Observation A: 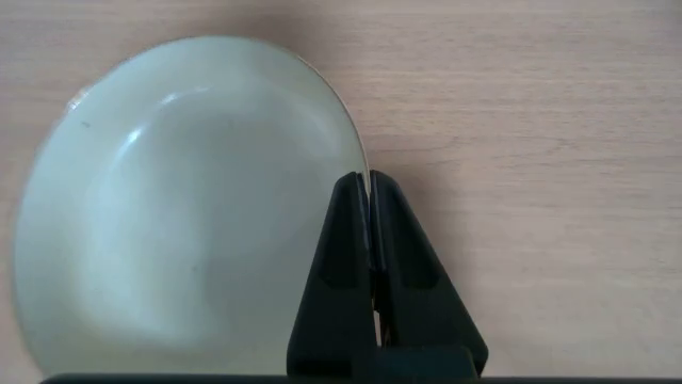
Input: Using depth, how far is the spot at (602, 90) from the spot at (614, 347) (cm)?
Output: 10.7
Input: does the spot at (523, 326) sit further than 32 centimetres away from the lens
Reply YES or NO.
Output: NO
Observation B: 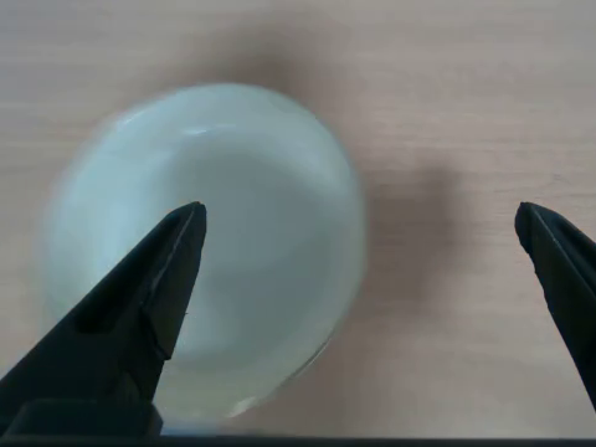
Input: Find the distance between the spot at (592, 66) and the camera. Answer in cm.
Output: 18.4
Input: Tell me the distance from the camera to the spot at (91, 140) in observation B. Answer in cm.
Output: 24.9
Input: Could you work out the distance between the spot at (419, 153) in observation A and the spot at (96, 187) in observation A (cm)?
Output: 15.9
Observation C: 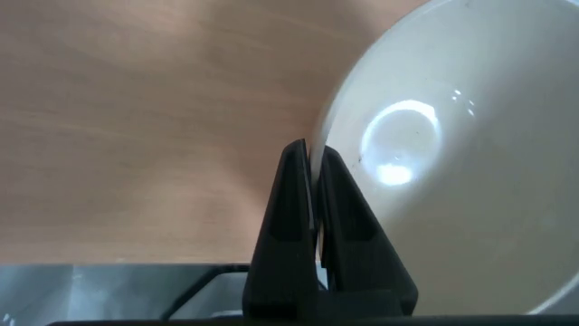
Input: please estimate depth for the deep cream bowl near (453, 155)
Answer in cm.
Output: 19.0
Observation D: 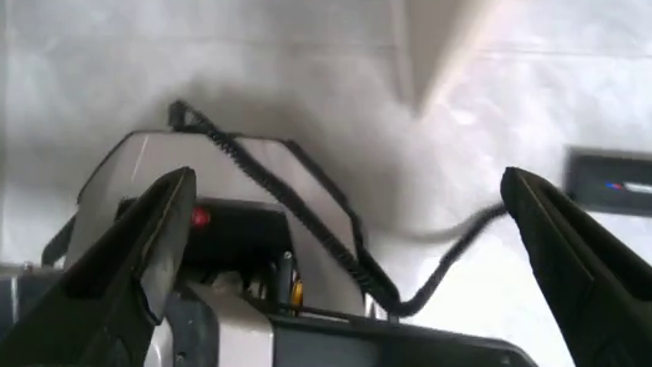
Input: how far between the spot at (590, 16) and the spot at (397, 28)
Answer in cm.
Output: 33.4
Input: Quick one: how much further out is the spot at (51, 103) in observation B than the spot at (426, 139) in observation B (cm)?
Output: 6.6
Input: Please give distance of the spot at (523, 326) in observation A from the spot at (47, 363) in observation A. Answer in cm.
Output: 19.5
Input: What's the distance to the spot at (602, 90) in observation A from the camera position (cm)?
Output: 15.2
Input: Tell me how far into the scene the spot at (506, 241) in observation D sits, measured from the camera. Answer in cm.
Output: 75.7
